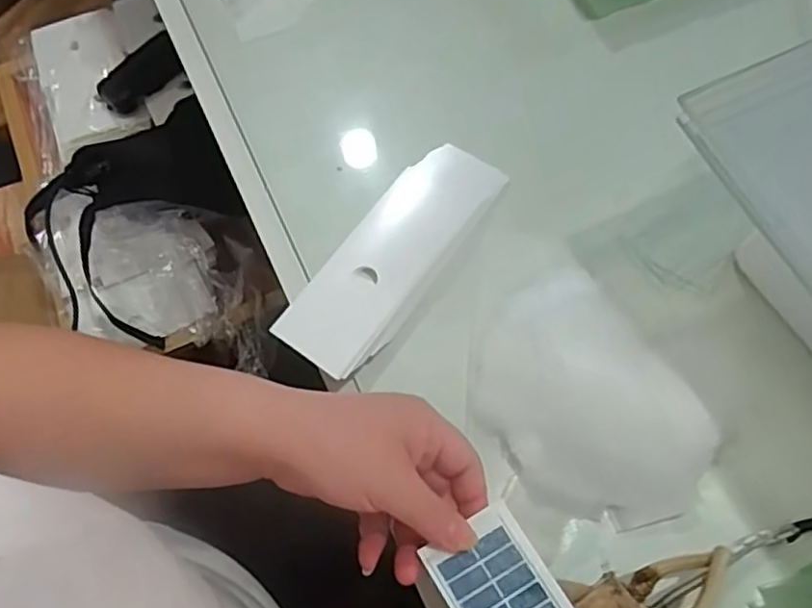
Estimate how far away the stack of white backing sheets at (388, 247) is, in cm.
42.5
